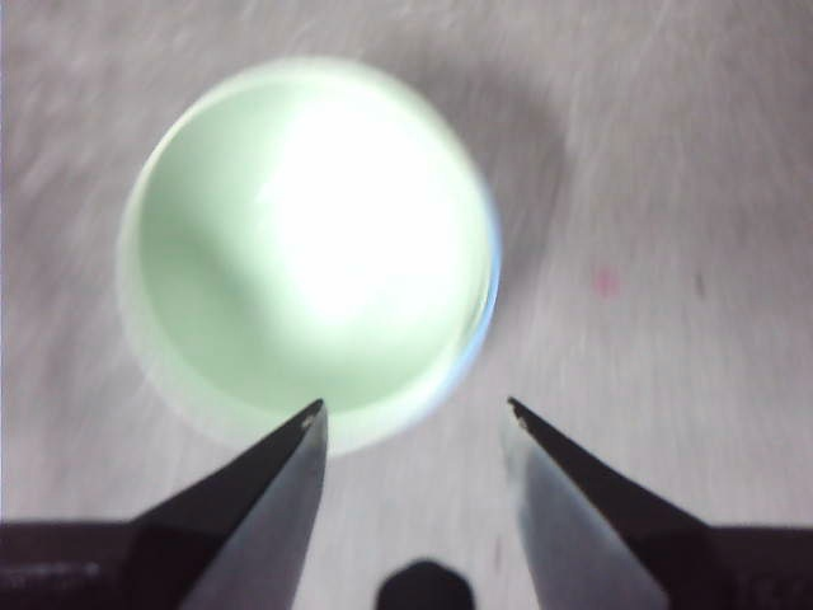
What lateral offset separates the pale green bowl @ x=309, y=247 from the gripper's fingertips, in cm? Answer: Left 5.0 cm
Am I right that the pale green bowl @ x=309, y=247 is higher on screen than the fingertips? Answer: Yes
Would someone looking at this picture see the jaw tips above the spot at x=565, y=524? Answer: Yes
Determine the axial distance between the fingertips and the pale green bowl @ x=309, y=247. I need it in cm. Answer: Roughly 14.5 cm
